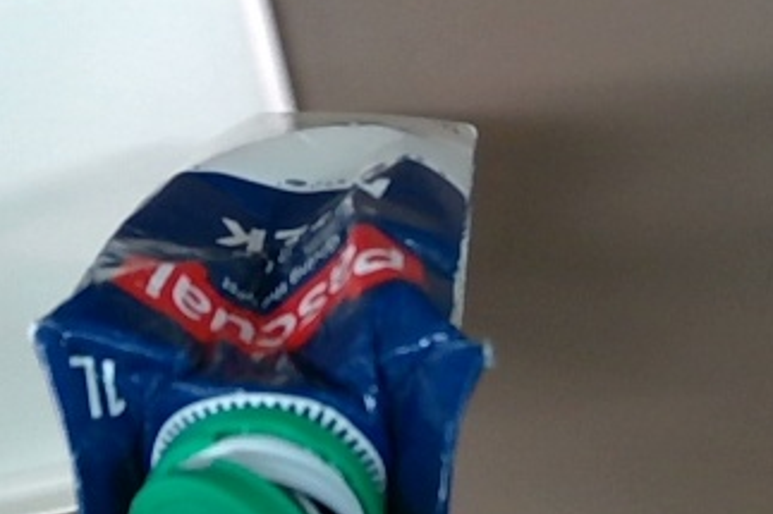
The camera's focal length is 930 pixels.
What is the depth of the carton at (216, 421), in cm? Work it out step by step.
True size ≈ 4.6 cm
Opposite edges: (63, 421), (460, 421)
Size in pixels = 460 - 63 = 397 px
Depth = focal length · true size / size in pixels = 930 · 4.6 / 397 = 10.8 cm
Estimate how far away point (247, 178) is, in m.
0.154
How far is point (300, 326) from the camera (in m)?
0.114
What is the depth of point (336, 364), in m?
0.106
